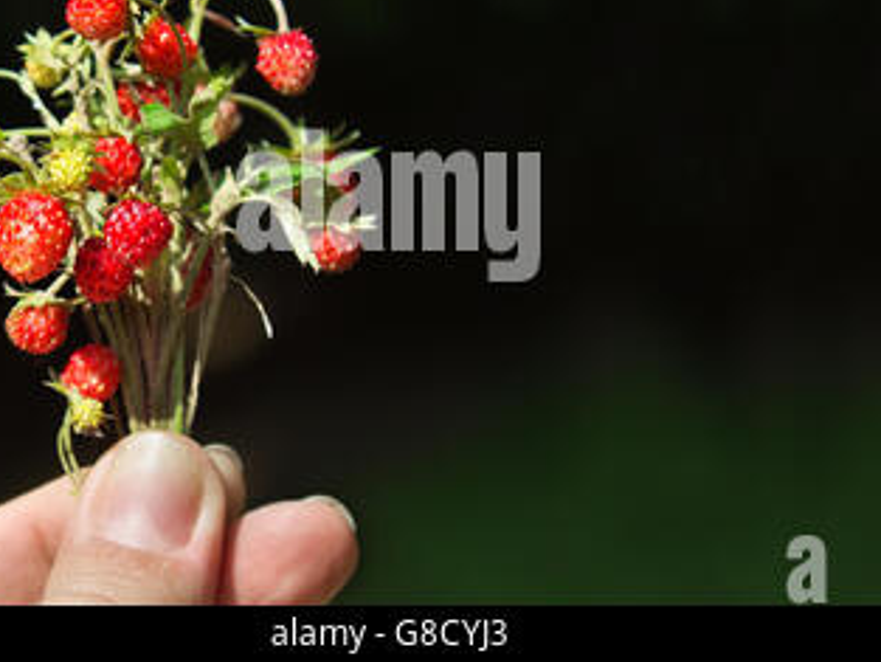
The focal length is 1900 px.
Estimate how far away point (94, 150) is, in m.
0.275
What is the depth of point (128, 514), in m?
0.275
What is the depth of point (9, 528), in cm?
34.7
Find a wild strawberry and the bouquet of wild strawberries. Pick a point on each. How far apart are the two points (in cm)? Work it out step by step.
Wild strawberry: pixel (32, 235), depth: about 26.8 cm
Bouquet of wild strawberries: pixel (122, 187), depth: about 27.8 cm
Offset in the image plane: about 1.3 cm
Depth offset = 27.8 - 26.8 = 1.0 cm
Straight-line distance = sqrt(offset in the image plane^2 + depth offset^2) = sqrt(1.3^2 + 1.0^2) = 1.6 cm
